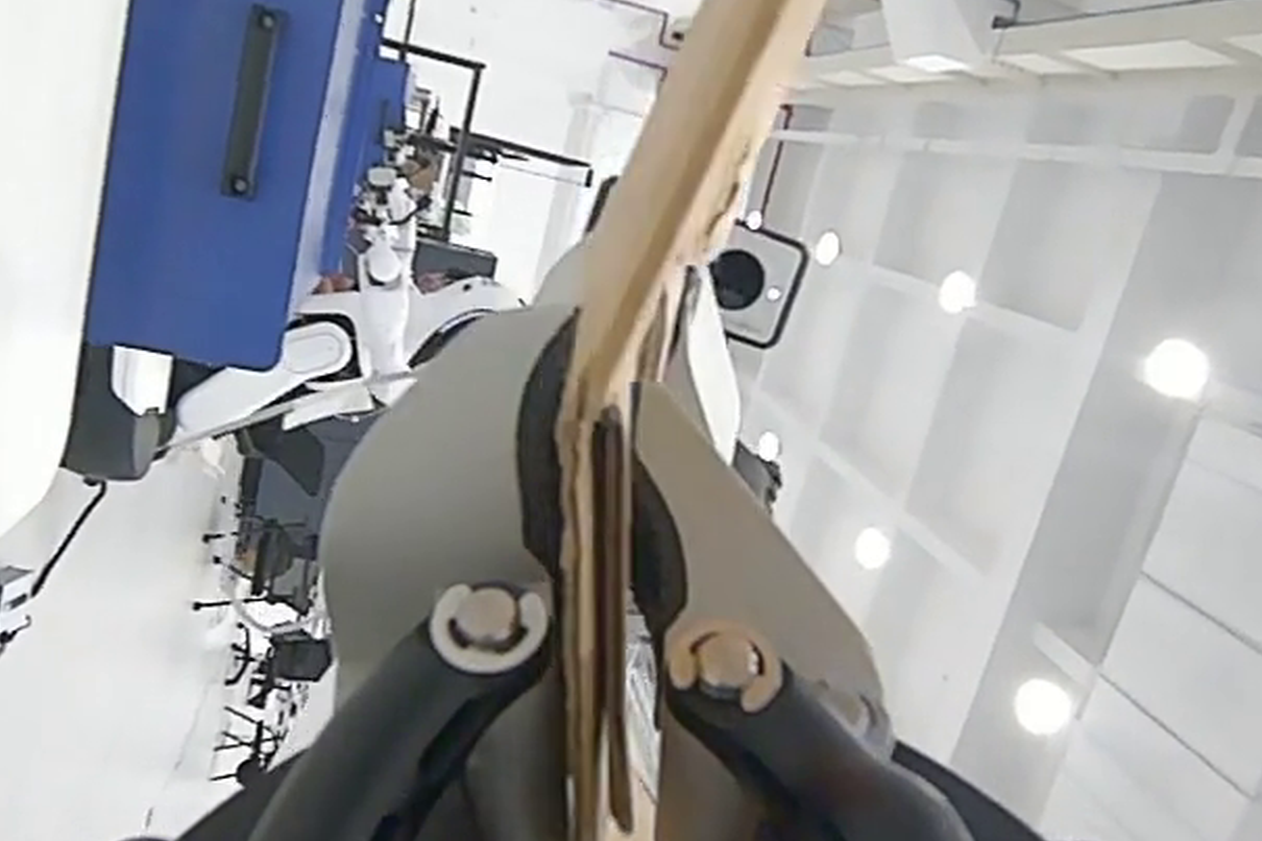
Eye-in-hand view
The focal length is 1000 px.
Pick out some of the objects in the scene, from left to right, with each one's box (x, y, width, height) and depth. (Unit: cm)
1. round ceiling light: [1014, 676, 62, 63], 421.2 cm
2. round ceiling light: [1139, 338, 73, 65], 382.6 cm

